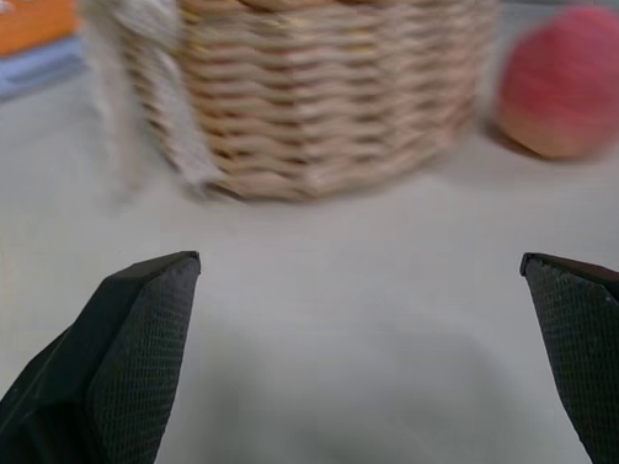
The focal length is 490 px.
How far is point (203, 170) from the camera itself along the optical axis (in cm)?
21.8

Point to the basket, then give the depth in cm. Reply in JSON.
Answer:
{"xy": [318, 73], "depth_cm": 18.7}

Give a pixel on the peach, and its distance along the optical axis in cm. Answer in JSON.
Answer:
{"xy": [572, 83], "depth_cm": 21.1}

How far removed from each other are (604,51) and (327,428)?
196 millimetres

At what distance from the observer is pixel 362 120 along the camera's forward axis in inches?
8.07

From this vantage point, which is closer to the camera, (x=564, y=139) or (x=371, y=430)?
(x=371, y=430)

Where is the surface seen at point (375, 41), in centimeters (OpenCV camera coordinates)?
(2.5, -7.3, 18.5)

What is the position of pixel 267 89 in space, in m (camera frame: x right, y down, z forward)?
(-0.016, -0.056, 0.192)

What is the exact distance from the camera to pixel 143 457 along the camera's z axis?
74 millimetres

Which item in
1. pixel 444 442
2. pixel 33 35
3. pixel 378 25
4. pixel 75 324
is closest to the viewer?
pixel 75 324

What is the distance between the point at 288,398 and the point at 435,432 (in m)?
0.044

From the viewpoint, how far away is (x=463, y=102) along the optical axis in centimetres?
23.6

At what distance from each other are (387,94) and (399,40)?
0.022 m

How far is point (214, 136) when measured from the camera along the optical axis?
0.696 feet

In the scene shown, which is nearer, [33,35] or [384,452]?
[384,452]

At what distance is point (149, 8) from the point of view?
6.96 inches

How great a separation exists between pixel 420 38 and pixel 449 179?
0.066 m

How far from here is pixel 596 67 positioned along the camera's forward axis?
208 mm

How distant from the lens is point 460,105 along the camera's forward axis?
23.4cm
